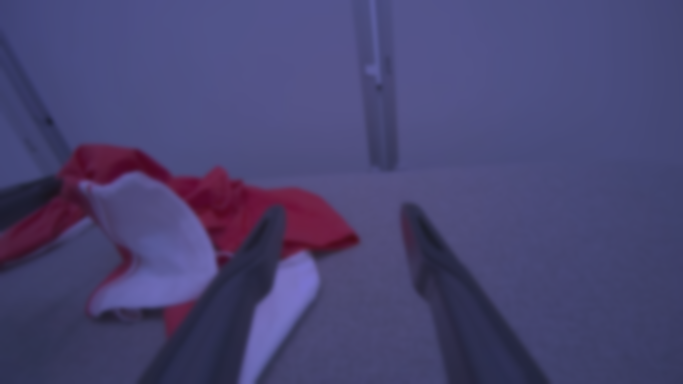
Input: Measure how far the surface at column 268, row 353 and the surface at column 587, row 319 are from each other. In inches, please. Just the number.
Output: 9.0
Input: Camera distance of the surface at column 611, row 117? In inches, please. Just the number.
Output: 24.8
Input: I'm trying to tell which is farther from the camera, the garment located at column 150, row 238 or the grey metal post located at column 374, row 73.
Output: grey metal post
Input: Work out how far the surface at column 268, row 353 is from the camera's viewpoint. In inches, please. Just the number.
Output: 8.1
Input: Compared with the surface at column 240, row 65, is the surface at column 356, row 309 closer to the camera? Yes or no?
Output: yes
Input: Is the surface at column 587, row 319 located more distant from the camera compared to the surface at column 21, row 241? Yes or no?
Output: no
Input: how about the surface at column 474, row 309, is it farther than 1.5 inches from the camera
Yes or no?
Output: yes
